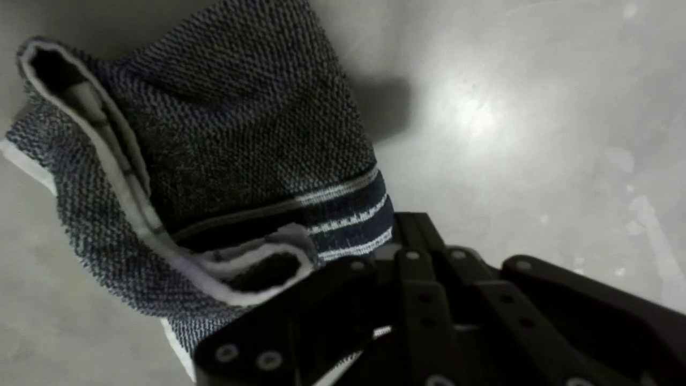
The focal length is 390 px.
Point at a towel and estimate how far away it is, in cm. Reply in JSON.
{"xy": [191, 141], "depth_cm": 20.9}
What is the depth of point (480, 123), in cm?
24.1
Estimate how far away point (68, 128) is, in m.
0.195
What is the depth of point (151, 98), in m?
0.199
